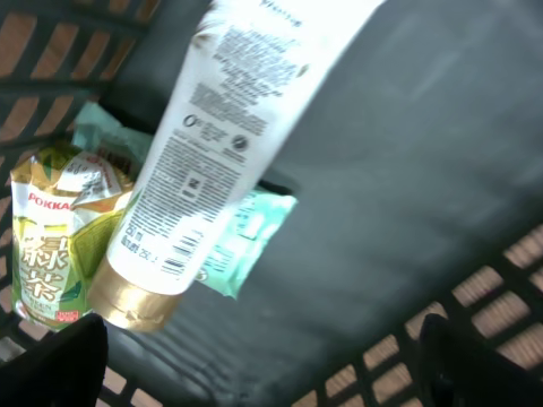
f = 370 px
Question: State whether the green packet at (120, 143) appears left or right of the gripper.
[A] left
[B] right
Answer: [A]

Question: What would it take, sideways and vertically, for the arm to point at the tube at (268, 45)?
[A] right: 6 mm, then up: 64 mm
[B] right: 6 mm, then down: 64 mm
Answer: [A]

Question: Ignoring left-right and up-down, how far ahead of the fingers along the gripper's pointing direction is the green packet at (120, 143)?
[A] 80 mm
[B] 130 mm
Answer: [B]

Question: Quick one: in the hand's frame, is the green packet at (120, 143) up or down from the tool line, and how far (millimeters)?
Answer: Up: 13 mm

